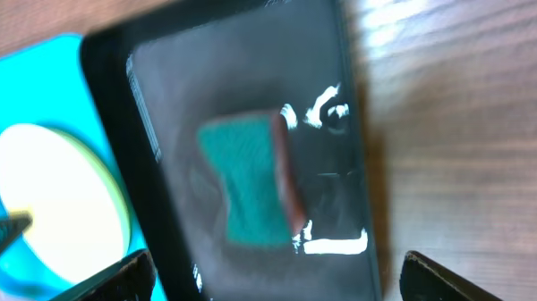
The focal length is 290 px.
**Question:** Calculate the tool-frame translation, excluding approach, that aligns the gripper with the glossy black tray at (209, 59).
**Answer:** 4.8 centimeters to the left, then 5.0 centimeters up

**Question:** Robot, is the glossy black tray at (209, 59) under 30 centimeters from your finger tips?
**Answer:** yes

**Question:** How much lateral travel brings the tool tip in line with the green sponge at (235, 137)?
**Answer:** 3.0 centimeters to the left

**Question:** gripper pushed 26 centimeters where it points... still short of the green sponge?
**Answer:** no

